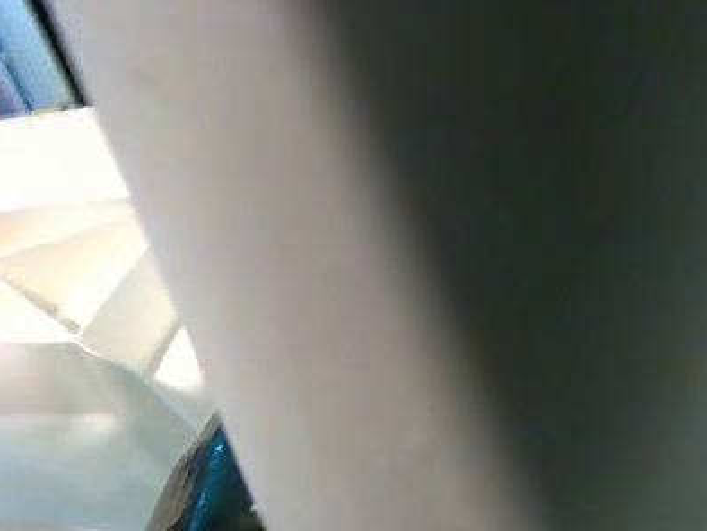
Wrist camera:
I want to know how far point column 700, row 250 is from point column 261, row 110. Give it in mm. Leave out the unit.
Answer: 29
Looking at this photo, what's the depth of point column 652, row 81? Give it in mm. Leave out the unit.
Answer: 40
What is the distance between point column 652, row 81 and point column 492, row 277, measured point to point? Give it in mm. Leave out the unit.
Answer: 15
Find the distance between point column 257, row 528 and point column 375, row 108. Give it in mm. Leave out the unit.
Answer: 41
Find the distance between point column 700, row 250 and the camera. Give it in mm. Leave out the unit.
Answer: 45
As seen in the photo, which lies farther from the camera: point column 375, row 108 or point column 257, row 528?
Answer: point column 257, row 528
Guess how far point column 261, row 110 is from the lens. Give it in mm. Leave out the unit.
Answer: 44
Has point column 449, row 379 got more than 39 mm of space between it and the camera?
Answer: Yep
